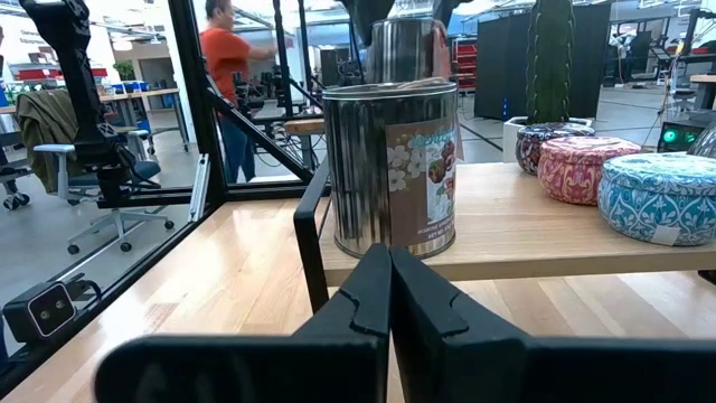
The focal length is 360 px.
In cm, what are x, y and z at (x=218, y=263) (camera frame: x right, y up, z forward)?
(-20.0, -8.7, 52.2)

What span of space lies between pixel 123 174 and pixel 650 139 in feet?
15.624

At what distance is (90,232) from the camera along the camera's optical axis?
2656mm

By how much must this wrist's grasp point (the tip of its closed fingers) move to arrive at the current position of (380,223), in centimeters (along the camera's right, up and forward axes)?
(0.2, 0.8, 8.1)

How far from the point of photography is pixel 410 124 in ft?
0.556

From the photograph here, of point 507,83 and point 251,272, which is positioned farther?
point 507,83

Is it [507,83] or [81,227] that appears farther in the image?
[507,83]

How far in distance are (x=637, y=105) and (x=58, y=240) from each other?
22.300 feet

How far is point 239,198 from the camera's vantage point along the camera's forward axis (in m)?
0.784

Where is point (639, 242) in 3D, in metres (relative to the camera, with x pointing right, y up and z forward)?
(0.155, -0.022, 0.197)

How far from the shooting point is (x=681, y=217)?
7.25 inches

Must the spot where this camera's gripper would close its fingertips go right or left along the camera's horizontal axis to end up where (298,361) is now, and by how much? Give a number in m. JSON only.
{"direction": "left", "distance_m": 0.016}

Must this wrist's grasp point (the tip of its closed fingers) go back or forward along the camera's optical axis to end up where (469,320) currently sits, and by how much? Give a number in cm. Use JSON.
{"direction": "back", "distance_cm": 4.6}

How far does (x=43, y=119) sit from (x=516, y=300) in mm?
3040

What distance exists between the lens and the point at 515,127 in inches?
23.94

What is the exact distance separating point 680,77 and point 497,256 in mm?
4649

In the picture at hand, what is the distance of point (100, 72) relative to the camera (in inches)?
154.40

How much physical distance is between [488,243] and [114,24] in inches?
201.10

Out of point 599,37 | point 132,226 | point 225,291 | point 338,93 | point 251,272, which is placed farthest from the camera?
point 599,37

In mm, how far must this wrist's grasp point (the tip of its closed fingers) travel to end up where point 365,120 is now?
85

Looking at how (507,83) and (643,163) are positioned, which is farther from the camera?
(507,83)

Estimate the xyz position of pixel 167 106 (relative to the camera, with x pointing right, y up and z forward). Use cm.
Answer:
(-265.9, 134.1, 504.2)

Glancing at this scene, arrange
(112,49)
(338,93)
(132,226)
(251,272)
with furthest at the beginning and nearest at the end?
(112,49) → (132,226) → (251,272) → (338,93)

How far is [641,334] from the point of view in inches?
13.27

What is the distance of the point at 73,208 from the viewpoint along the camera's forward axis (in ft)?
11.068

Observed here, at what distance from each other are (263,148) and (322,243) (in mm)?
566

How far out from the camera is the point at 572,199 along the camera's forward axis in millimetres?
253
